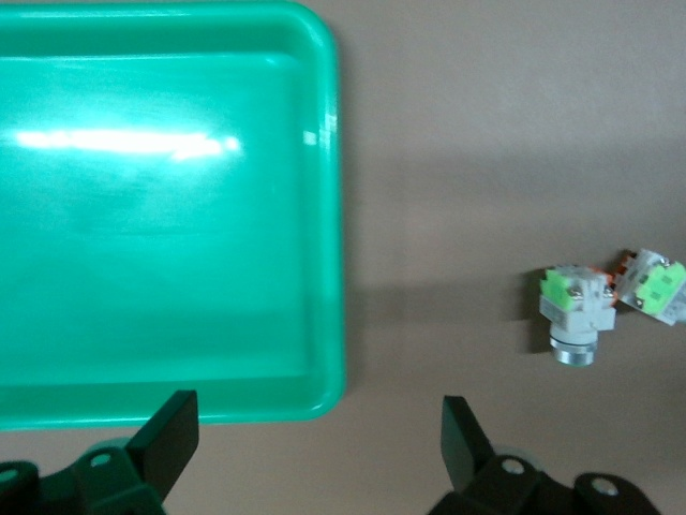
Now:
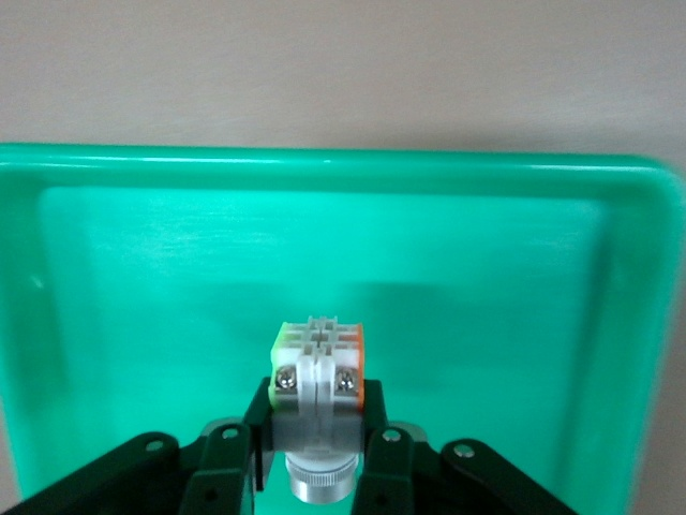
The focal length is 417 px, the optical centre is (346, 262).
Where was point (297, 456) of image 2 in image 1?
moved
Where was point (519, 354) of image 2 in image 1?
[242, 203]
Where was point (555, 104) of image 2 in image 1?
out of view
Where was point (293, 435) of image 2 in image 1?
moved
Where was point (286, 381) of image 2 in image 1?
moved
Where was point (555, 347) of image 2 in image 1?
[272, 194]
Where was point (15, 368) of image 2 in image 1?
out of view
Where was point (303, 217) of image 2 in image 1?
[28, 84]
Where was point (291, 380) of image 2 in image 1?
moved
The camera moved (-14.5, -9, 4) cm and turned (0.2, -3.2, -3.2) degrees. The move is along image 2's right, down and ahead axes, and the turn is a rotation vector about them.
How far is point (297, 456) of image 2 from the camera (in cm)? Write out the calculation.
Same point in image 1: it moved, so can't triangulate
Depth ≈ 13.9 cm
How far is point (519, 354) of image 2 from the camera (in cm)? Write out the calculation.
Same point in image 1: (242, 203)
Lens distortion: small
Without the rotation = (242, 203) rotated by (-0.2, 3.2, 3.2) degrees = (270, 200)
Shift in x = 270 − 519 = -249 px
Pixels from centre = 270 − 346 = -76 px
Depth = (focal length × move right − pixels from centre × move ahead) ÷ shift = (417 × (-14.5) − (-76) × 4) ÷ (-249) = (-6046.5 − (-304)) ÷ (-249) = -5742.5 ÷ (-249) = 23.1 cm
